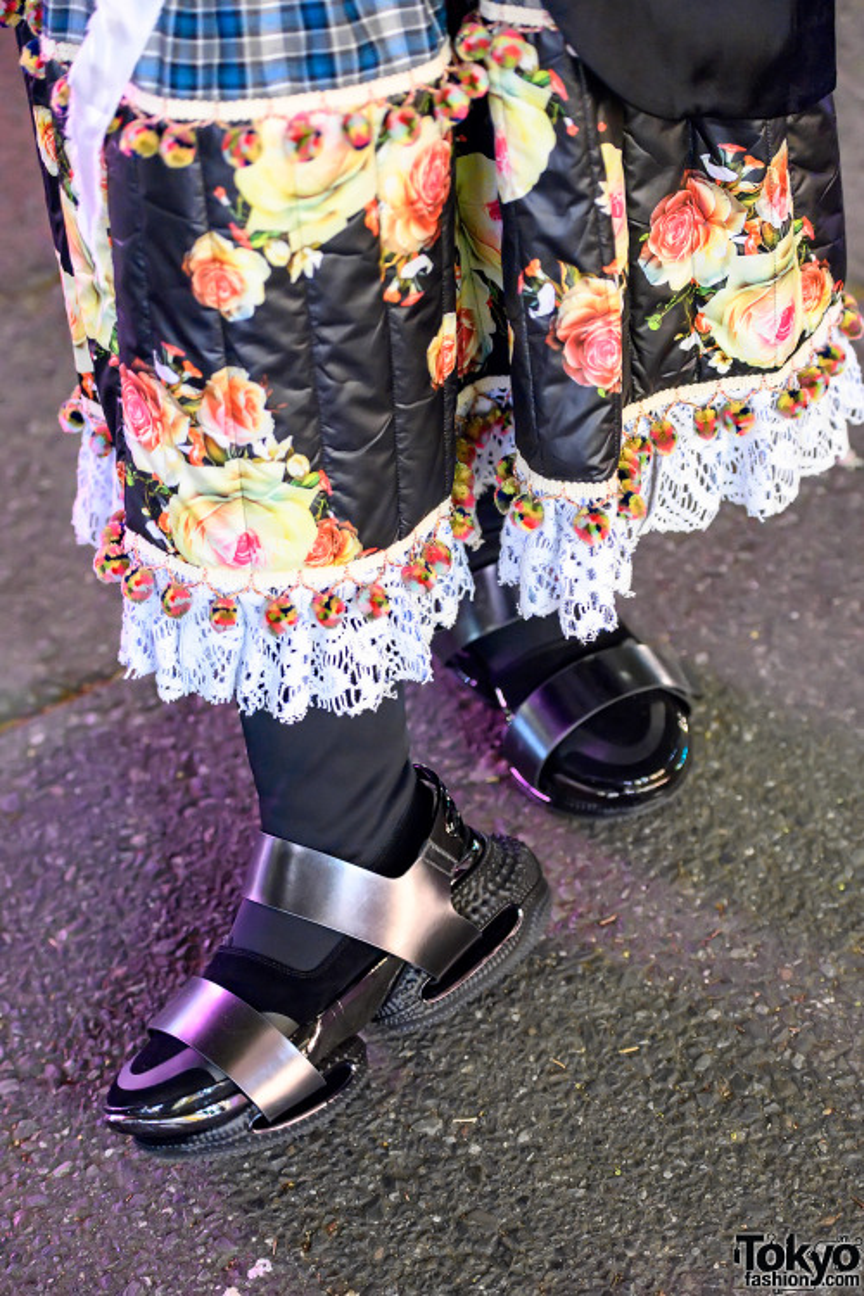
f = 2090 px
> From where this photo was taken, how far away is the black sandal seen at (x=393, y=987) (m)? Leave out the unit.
0.998
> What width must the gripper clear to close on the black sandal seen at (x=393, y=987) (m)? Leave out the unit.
0.107
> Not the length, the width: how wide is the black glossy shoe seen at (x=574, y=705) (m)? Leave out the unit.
0.100
